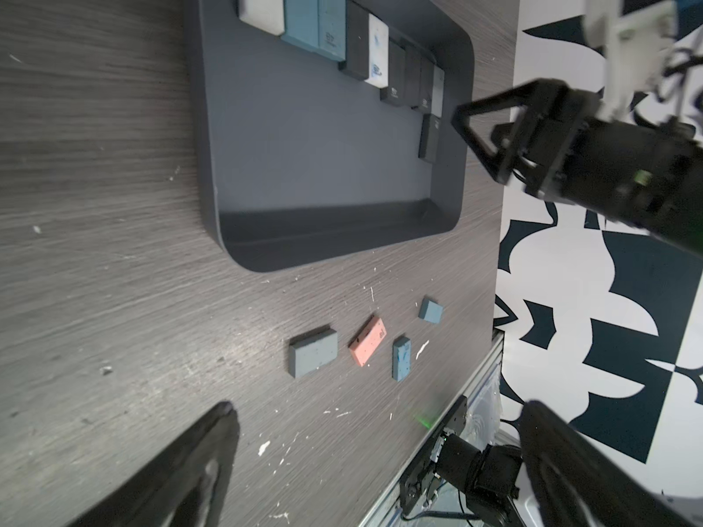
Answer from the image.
Q1. what's the side-to-side gap from the fingers to the grey eraser @ (314,352)
Measure in mm.
A1. Maybe 50 mm left.

Q2. Am I, at my fingertips, closer than 90 mm to the pink eraser @ (372,333)? Yes or no?
A2. no

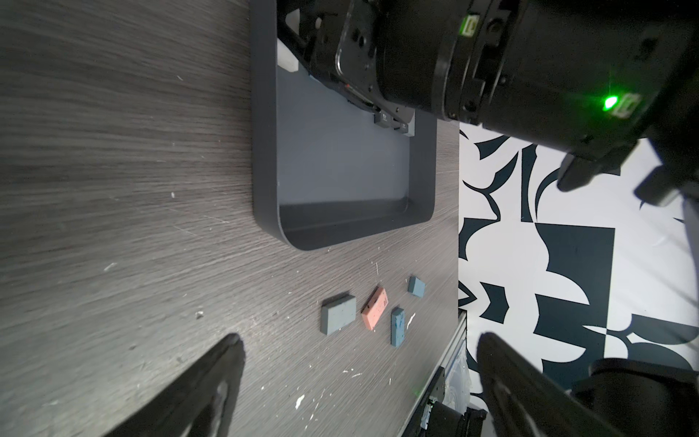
Q3. what's the side-to-side gap from the fingers to the pink eraser @ (377,304)
Measure in mm.
A3. Maybe 28 mm right.

Q4. Am I, at my fingertips, closer than 600 mm to the blue eraser @ (397,314)? Yes or no?
A4. yes

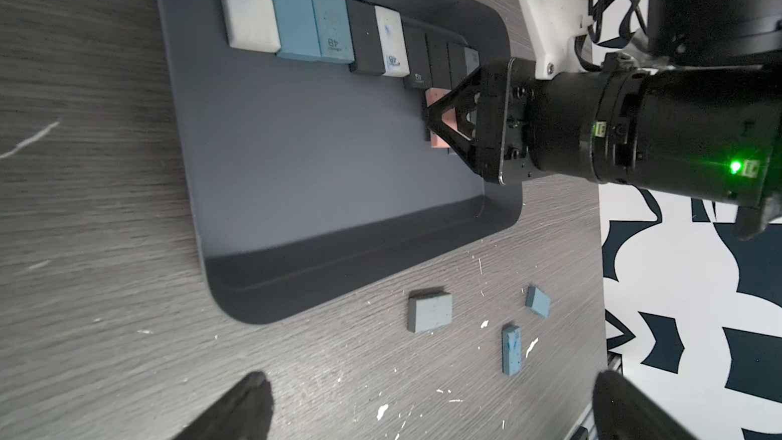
Q5. what's the side-to-side gap from the fingers to the pale grey rectangular rubber eraser @ (429,310)
Measure in mm.
A5. Maybe 3 mm right.

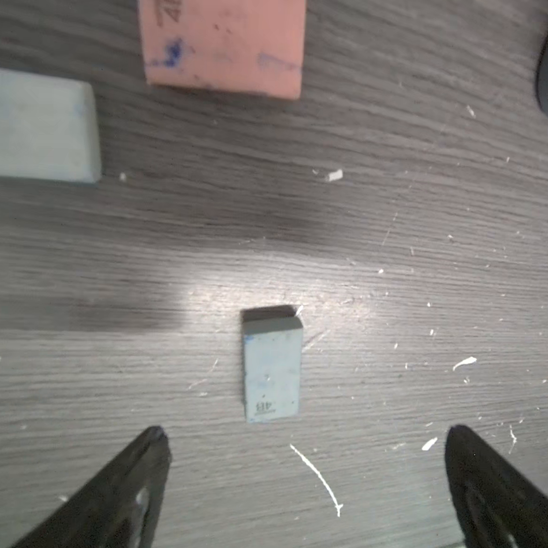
Q6. what's the side-to-side gap from the fingers to the pink eraser @ (229,45)
Measure in mm.
A6. Maybe 21 mm left.

